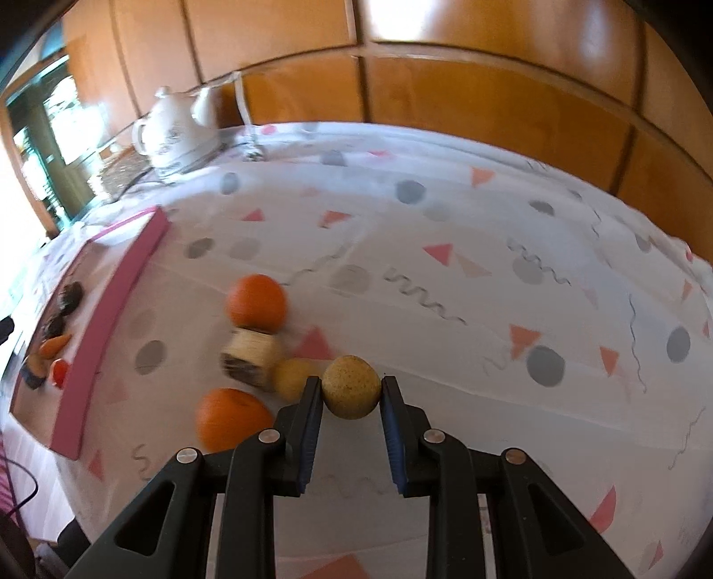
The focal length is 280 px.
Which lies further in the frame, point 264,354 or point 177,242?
point 177,242

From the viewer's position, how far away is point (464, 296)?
18.0 centimetres

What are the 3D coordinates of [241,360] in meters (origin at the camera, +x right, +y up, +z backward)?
(-0.056, -0.025, -0.132)

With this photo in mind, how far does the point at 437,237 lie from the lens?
0.715ft

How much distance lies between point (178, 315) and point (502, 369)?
234 millimetres

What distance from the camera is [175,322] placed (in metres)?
0.183

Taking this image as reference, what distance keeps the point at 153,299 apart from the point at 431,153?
0.341 metres

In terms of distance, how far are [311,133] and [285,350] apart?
1.210ft

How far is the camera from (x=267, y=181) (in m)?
0.284

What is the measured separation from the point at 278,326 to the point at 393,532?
133 mm

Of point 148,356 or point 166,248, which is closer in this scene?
point 148,356

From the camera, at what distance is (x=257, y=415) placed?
11.7cm

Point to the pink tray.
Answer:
(111, 311)

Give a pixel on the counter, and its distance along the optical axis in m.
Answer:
(445, 249), 0.209 m

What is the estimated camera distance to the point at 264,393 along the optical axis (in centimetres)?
14.7

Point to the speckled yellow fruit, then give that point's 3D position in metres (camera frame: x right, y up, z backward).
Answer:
(351, 385), at (0.001, -0.029, -0.106)

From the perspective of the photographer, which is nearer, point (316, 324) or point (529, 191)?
point (316, 324)

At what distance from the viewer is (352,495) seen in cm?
11.2

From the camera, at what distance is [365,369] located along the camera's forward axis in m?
0.112

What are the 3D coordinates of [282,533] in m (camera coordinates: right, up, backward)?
(-0.033, -0.109, -0.099)
